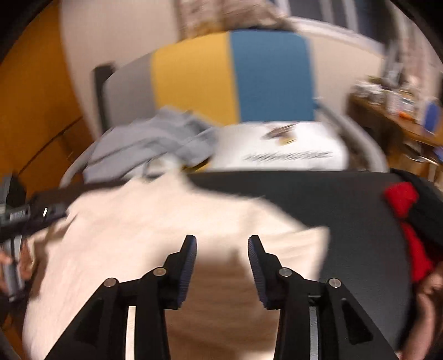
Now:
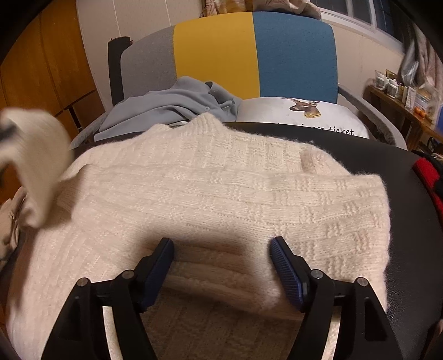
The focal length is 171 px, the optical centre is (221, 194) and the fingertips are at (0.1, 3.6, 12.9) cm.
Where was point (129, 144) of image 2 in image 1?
[115, 195]
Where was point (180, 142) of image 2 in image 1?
[154, 198]
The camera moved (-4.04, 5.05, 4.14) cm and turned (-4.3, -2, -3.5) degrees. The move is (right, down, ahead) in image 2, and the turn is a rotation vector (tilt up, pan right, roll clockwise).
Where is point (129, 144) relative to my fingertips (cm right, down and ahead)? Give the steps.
Match in image 1: (115, 195)
Lens distortion: too large to triangulate
Estimated depth: about 23.2 cm
Right of the camera: about -14.3 cm
Down from the camera: about -7.9 cm
From the fingertips = (right, down, depth) - fingertips = (-14.3, -7.9, 23.2) - (0.1, 3.6, 12.9) = (-14.4, -11.5, 10.3) cm
Would the fingertips close on that exact spot? no
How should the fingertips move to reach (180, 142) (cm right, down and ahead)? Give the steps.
Match in image 1: (154, 198)
Lens distortion: too large to triangulate
Estimated depth: about 20.5 cm
Right of the camera: about -5.1 cm
Down from the camera: about -6.6 cm
From the fingertips = (right, down, depth) - fingertips = (-5.1, -6.6, 20.5) - (0.1, 3.6, 12.9) = (-5.2, -10.2, 7.6) cm
Would the fingertips close on that exact spot? no
